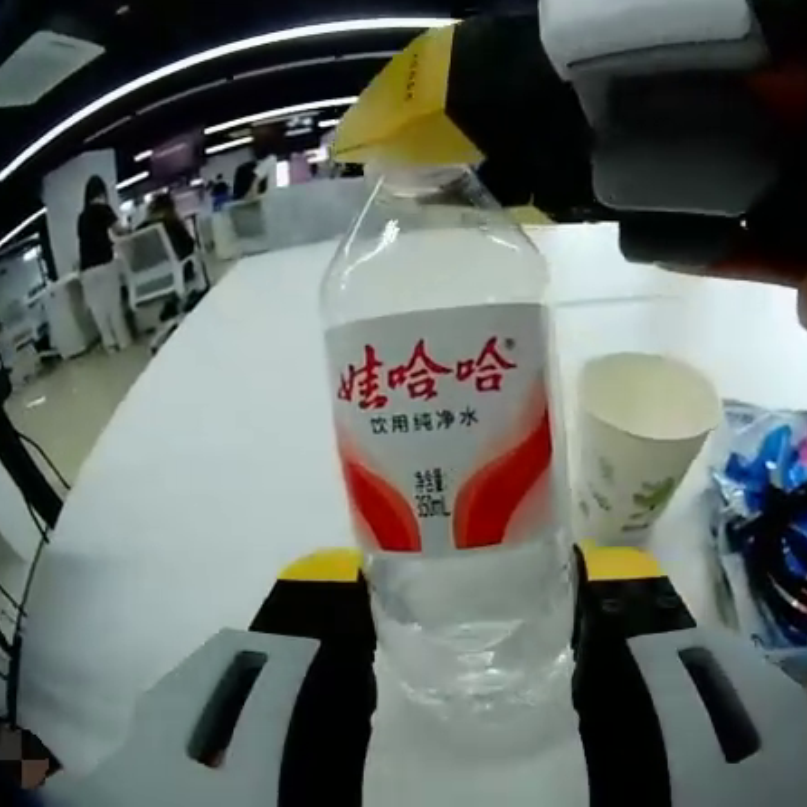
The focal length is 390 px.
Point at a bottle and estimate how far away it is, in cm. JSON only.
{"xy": [435, 277], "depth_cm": 7.0}
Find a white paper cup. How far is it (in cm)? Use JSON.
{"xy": [648, 408], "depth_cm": 17.9}
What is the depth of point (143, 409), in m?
0.287
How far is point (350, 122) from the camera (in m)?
0.073
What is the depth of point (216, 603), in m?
0.143
